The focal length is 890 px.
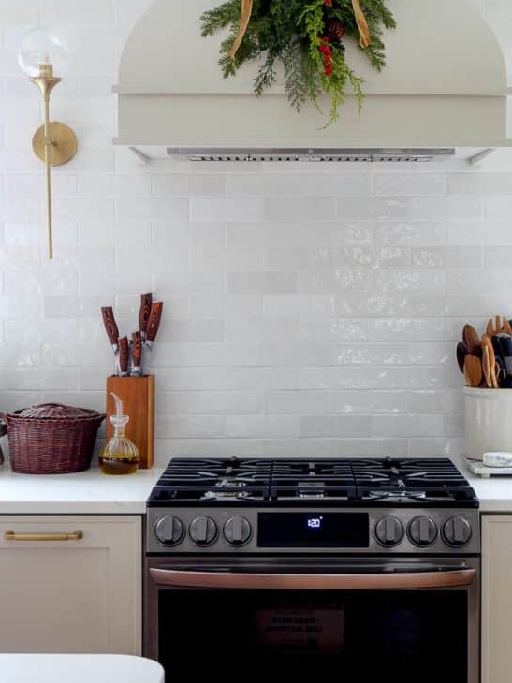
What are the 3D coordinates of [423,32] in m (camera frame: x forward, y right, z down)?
(2.52, 0.48, -0.89)

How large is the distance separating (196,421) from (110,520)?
2.19ft

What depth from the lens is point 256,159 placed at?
9.52 feet

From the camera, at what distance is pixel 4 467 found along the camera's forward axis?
3.07m

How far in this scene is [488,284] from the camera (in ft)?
10.1

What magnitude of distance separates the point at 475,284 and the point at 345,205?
0.53 metres

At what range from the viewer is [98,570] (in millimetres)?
2552

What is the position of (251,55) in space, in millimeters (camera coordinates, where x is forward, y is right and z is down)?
(2534, -13, -820)

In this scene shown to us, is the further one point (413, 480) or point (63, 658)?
point (413, 480)

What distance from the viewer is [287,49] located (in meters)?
2.50

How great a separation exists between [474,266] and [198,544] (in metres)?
1.37

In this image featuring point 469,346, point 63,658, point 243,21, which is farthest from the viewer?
point 469,346

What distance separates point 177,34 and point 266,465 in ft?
4.50

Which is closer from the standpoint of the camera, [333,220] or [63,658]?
[63,658]

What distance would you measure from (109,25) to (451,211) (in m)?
1.35

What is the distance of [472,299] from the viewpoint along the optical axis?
3.09 metres

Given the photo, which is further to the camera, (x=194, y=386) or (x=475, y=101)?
(x=194, y=386)

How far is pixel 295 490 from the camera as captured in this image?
102 inches

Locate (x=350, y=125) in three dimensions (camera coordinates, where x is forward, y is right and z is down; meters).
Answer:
(2.55, 0.27, -0.62)

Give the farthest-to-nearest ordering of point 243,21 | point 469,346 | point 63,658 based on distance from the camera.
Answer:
point 469,346, point 243,21, point 63,658

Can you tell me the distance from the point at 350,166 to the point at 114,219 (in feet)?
2.76

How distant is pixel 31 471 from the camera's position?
9.57 ft

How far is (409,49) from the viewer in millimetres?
2520
